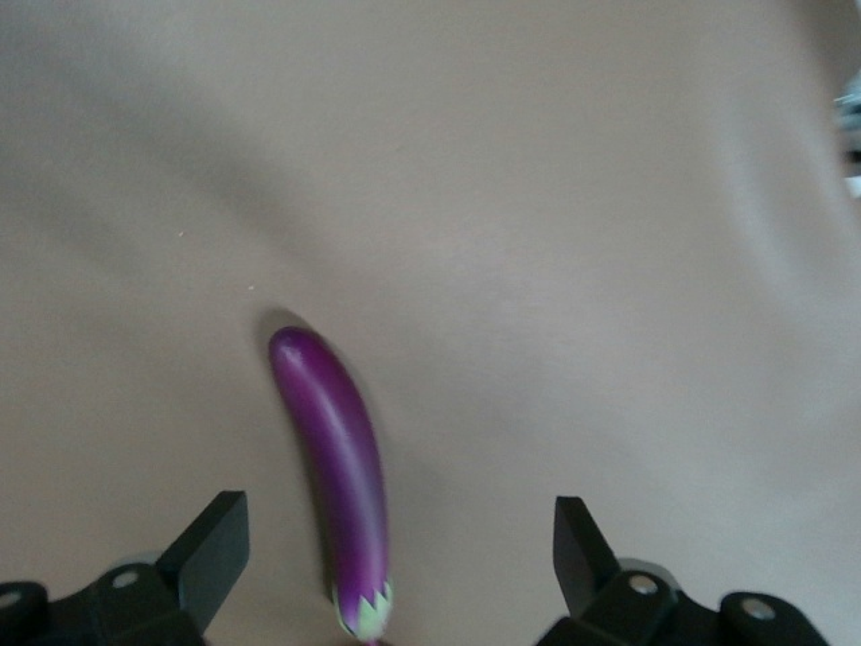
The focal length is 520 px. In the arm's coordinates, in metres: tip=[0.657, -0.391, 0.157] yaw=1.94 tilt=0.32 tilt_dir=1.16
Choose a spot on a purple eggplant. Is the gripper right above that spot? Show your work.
Purple eggplant: pixel (320, 396)
Spot straight below the gripper: (355, 356)
Gap right in the image ≈ -0.021 m
Gap up in the image ≈ -0.007 m
Image right, in the arm's axes = (cos(yaw), sin(yaw)) = (cos(1.94), sin(1.94)) = (-0.361, 0.933)
Image up, in the arm's axes = (-sin(yaw), cos(yaw)) = (-0.933, -0.361)
Move = gap right · image right + gap up · image up = -0.021 · (-0.361, 0.933) + (-0.007) · (-0.933, -0.361) = (0.014, -0.017) m
New position = tip + move = (0.657, -0.391) + (0.014, -0.017) = (0.671, -0.408) m
Length of the move = √(0.014² + (-0.017)²) = 0.022 m
Lined up (within 0.02 m)? 0.022 ≥ 0.02, so no
